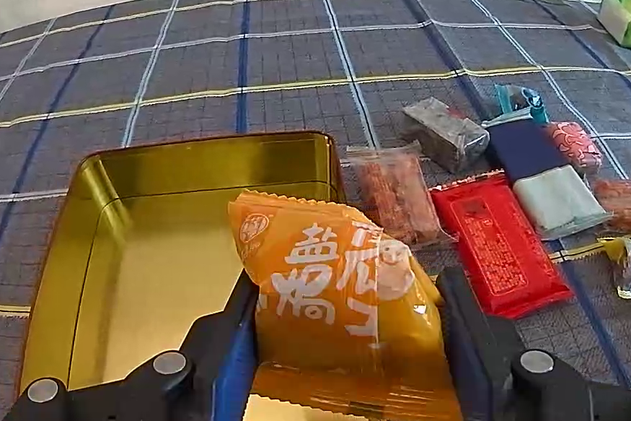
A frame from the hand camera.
the orange snack packet at (x=347, y=306) grasp width: 43 mm.
more distant: the orange snack packet at (x=347, y=306) or the red foil pack at (x=510, y=271): The red foil pack.
